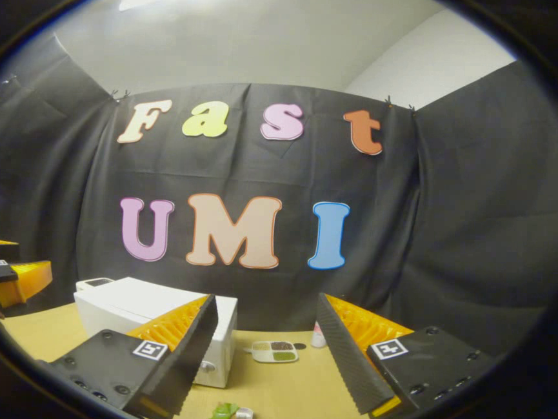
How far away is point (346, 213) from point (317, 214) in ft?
0.434

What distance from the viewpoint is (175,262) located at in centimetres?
75.6

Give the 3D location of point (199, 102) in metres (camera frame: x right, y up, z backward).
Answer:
(-0.409, 0.635, -0.889)

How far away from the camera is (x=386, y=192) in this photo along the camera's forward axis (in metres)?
0.871

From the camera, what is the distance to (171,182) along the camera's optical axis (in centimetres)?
80.0

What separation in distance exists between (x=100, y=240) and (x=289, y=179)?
3.176 ft

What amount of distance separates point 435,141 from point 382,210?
20.03 inches

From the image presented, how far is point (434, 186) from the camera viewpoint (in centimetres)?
76.3

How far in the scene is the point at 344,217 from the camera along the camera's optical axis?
0.864 meters

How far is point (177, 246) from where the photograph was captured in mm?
765

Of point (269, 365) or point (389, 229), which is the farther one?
point (389, 229)

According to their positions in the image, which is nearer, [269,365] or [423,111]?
[269,365]

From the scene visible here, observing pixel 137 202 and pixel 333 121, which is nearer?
pixel 137 202

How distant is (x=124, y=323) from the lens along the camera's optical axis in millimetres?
320

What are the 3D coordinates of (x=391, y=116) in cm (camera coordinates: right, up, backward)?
(62.7, 57.5, -91.2)

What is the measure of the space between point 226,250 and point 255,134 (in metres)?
0.591

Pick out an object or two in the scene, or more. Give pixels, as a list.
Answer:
- leafy food [222, 418]

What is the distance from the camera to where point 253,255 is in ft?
2.659
